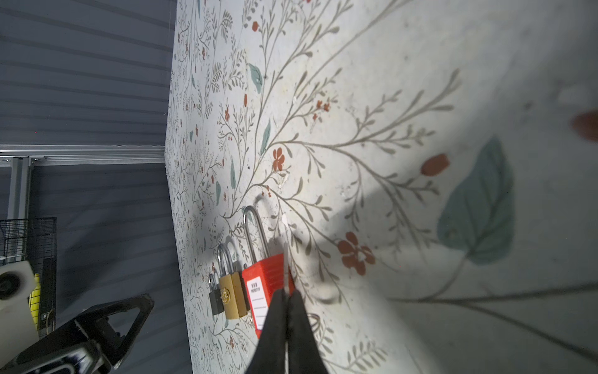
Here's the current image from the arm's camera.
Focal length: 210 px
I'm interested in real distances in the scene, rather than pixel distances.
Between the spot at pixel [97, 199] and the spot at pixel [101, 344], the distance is 0.65 metres.
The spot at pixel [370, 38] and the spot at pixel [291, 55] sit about 0.05 metres from each other.
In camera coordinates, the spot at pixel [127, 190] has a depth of 0.74 metres.
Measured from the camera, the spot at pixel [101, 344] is 0.22 metres away.
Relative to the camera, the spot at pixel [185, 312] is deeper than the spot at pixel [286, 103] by 0.51 metres.
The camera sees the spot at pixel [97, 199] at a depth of 0.69 metres.
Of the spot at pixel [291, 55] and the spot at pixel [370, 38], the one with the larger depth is the spot at pixel [291, 55].
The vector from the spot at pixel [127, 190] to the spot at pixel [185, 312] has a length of 0.44 metres.
